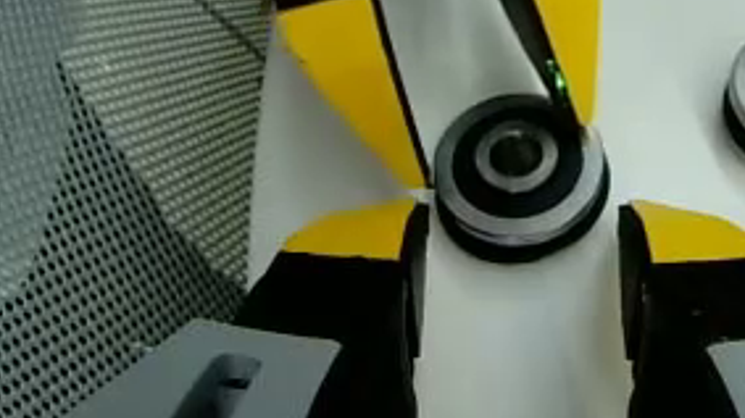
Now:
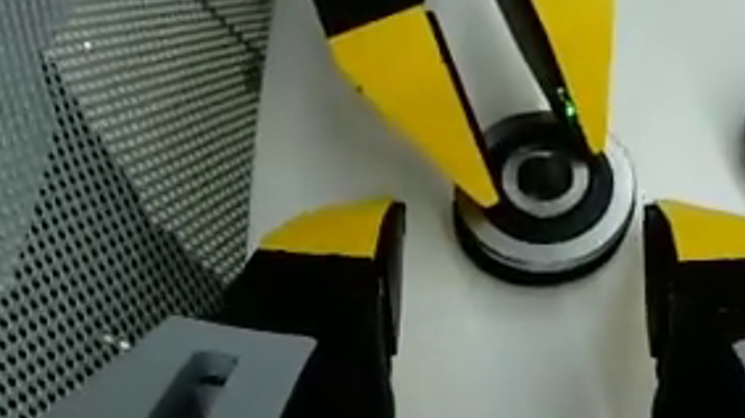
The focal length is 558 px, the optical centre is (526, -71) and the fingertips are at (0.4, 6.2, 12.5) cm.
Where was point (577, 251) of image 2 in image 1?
[551, 223]
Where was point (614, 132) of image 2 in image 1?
[594, 109]
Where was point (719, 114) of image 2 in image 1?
[697, 89]
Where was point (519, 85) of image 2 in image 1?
[509, 61]
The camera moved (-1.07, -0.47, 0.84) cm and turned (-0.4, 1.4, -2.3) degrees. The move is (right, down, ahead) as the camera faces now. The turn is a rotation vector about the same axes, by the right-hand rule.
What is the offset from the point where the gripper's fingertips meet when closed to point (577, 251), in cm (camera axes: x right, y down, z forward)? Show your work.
Match in image 1: (551, 223)
Lens distortion: too large to triangulate
Depth ≈ 10.5 cm
Right of the camera ≈ 1.1 cm
Down from the camera ≈ 6.9 cm
From the fingertips = (right, down, depth) - fingertips = (1.1, 6.9, 10.5) - (0.4, 6.2, 12.5) = (0.7, 0.7, -2.0) cm
Between the fingers? yes
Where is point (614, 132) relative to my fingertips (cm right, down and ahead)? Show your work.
Match in image 1: (594, 109)
Lens distortion: small
With the camera's turn undone = (594, 109) rotated by (0.4, -1.4, 2.3) degrees = (573, 107)
Parallax in x = 573 - 614 = -41 px
Pixels from centre = 573 - 526 = 47 px
Depth = (focal length · move right - pixels from centre · move ahead) / parallax = (558 · (-1.07) - 47 · 0.84) / (-41) = (-597.06 - 39.48) / (-41) = -636.54 / (-41) = 15.5 cm
Right of the camera ≈ 2.6 cm
Down from the camera ≈ 6.0 cm
From the fingertips = (right, down, depth) - fingertips = (2.6, 6.0, 15.5) - (0.4, 6.2, 12.5) = (2.2, -0.2, 3.0) cm
Between the fingers? no
